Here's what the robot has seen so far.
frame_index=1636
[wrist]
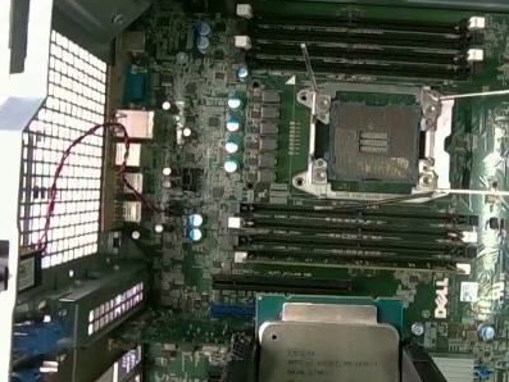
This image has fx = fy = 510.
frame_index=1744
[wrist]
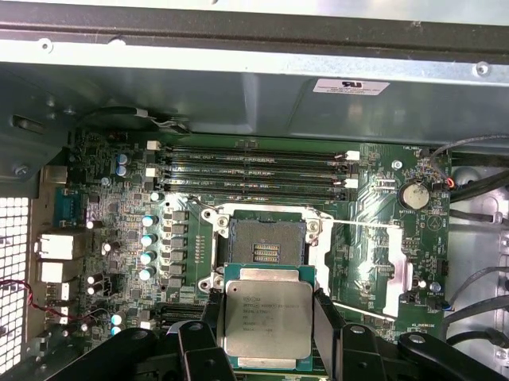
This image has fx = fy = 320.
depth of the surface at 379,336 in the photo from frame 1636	0.150 m
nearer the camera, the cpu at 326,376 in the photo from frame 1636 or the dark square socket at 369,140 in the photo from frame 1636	The cpu
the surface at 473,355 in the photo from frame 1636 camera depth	0.320 m
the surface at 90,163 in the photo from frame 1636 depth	0.293 m
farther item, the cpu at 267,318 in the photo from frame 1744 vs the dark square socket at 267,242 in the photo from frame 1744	The dark square socket
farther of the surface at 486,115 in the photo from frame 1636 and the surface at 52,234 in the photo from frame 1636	The surface at 486,115 in the photo from frame 1636
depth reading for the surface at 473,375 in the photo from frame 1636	0.320 m
